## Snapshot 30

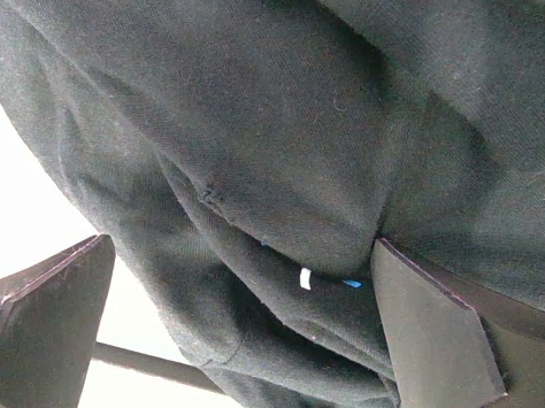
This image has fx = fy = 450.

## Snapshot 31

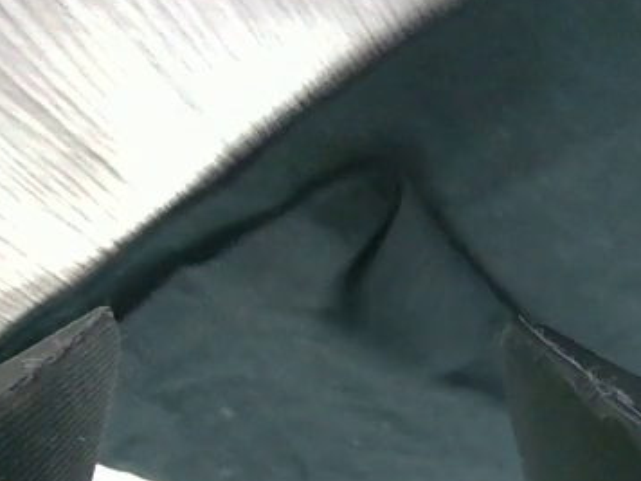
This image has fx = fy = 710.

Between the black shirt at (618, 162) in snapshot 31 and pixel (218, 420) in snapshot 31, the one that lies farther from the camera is pixel (218, 420) in snapshot 31.
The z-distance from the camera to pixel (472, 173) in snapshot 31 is 6.8 inches.
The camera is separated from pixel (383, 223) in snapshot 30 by 5.5 inches.
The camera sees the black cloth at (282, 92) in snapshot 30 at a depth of 5.0 inches.
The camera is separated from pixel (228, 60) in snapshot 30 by 4.8 inches.
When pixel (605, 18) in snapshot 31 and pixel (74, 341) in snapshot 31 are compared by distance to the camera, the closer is pixel (74, 341) in snapshot 31.
